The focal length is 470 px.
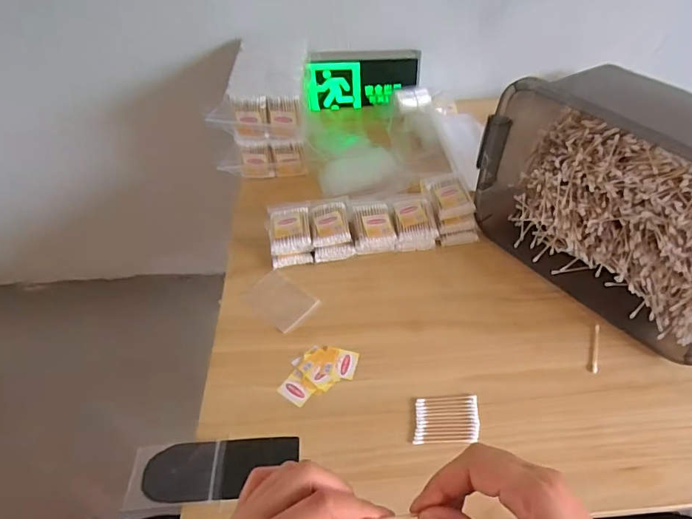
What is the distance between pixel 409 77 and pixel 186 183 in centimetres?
122.3

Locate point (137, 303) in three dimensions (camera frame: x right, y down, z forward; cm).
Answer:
(-60.1, 12.7, 141.9)

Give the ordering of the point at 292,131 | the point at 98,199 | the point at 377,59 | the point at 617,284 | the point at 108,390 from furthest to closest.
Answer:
1. the point at 98,199
2. the point at 108,390
3. the point at 377,59
4. the point at 292,131
5. the point at 617,284

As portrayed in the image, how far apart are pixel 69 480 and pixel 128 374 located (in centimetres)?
28.5

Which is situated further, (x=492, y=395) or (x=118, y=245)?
(x=118, y=245)

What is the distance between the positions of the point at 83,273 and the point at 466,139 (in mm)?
1580

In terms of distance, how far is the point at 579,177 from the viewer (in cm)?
63.2

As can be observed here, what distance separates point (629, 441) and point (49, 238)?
191.0cm

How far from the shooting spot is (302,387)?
0.591 metres

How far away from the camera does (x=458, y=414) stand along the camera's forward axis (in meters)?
0.545

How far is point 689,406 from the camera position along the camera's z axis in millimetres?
528

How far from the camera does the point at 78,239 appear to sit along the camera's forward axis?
1.811 metres

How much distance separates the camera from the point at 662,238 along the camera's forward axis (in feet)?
1.908

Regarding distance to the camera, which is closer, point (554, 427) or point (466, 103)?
point (554, 427)

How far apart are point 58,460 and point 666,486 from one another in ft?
4.381

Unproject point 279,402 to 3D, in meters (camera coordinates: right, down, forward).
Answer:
(-0.079, 0.174, 0.582)

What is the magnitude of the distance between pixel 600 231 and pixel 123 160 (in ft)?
5.538

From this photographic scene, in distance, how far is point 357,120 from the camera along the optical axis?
100.2 cm

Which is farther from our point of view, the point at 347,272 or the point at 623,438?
the point at 347,272

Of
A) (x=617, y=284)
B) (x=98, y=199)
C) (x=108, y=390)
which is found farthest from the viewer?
(x=98, y=199)

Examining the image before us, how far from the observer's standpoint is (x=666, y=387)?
0.544m

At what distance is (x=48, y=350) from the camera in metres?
1.237

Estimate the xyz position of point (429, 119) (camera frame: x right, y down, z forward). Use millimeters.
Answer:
(151, -253, 841)
